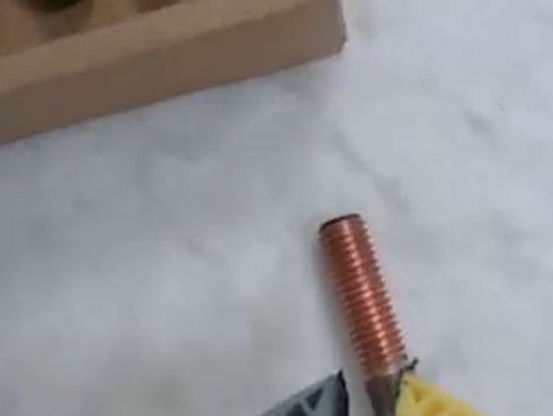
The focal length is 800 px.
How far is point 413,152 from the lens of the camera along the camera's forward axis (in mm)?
158

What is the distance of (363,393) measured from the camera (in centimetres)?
15.6

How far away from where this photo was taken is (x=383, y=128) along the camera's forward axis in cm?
15.9

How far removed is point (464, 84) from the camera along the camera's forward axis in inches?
6.24

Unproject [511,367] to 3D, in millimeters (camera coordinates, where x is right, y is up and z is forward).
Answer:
(47, -32, 157)

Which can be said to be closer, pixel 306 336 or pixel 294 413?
pixel 294 413

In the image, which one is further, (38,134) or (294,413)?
(38,134)

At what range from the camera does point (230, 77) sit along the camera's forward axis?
15.4 cm

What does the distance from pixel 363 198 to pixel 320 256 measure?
14 mm

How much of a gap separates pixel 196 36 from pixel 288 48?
0.027 m

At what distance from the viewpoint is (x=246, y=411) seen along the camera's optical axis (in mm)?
158

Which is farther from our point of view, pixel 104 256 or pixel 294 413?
pixel 104 256

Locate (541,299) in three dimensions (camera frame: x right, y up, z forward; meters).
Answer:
(0.054, -0.019, 0.158)

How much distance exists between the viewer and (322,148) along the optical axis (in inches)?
6.26

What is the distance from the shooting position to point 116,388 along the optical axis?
0.159m

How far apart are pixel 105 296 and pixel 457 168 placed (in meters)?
0.073

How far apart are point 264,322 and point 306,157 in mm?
34

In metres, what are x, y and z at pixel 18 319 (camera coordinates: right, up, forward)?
(-0.048, -0.021, 0.160)

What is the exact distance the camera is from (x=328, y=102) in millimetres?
159

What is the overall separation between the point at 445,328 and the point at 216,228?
1.96 inches

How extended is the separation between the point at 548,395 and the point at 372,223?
0.051 metres
